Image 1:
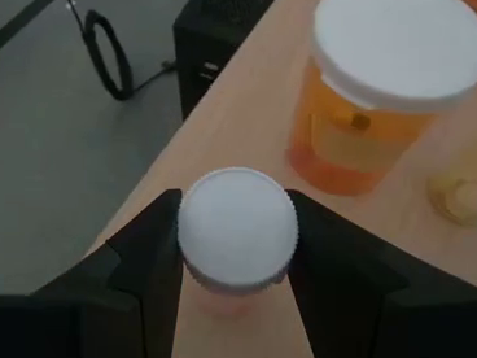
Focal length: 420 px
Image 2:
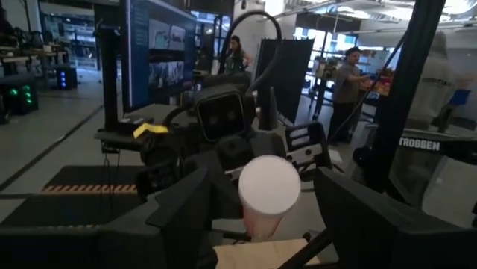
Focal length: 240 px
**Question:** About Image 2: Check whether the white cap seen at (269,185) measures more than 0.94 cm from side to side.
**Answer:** Yes.

